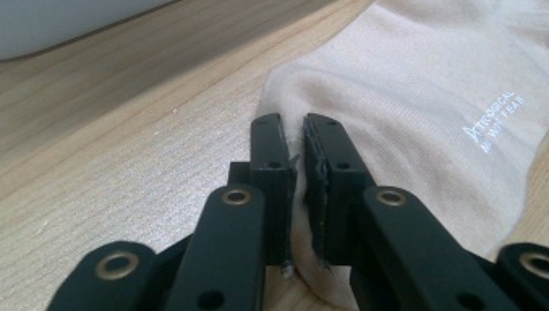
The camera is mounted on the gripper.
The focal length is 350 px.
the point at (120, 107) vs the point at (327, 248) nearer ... The point at (327, 248).
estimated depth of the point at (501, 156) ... 118 millimeters.
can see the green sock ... No.
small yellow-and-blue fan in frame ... No.
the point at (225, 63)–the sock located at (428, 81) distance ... 76 millimeters.
